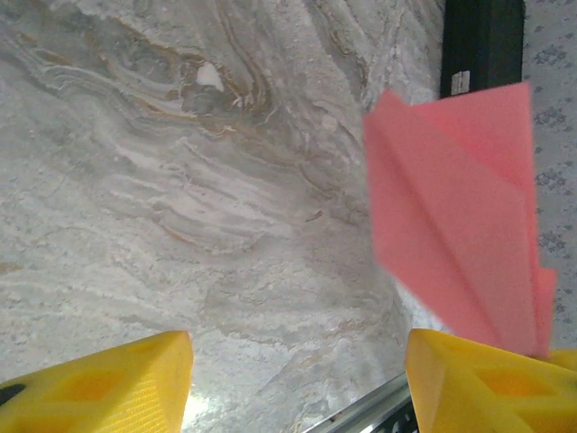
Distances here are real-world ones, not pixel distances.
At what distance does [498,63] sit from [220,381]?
1.865 feet

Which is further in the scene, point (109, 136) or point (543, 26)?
point (543, 26)

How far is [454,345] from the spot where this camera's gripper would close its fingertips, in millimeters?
38

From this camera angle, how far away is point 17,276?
0.562 feet

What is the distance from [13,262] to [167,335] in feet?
0.443

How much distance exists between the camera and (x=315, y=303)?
330 mm

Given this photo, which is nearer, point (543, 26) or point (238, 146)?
point (238, 146)

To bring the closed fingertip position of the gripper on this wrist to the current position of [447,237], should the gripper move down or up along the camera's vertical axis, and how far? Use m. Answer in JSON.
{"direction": "up", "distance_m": 0.023}

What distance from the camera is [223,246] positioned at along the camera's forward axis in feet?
0.843

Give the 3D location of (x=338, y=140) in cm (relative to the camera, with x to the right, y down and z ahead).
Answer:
(4.5, -7.6, 35.3)

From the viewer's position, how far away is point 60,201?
0.604 feet

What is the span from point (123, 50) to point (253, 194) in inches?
5.00

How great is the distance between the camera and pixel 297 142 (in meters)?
0.310

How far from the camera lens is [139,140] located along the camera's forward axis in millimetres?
213

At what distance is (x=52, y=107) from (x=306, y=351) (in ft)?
0.868

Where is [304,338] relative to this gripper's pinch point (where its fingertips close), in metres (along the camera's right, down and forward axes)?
(0.009, 0.075, 0.226)

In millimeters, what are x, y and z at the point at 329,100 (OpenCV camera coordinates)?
(35, -113, 342)

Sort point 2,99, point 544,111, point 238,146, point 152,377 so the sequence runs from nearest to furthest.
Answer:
point 152,377 < point 2,99 < point 238,146 < point 544,111

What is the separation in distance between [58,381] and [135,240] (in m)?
0.155

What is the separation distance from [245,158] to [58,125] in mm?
123

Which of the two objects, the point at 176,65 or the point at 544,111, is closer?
the point at 176,65

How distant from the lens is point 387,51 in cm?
41.9

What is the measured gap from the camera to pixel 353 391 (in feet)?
1.232

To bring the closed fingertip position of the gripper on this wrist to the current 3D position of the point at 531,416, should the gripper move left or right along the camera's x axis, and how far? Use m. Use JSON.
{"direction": "right", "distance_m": 0.038}

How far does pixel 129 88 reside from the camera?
20.9 cm

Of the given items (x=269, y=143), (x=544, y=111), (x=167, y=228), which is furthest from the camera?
(x=544, y=111)

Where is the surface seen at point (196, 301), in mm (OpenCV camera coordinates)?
(-66, 58, 241)
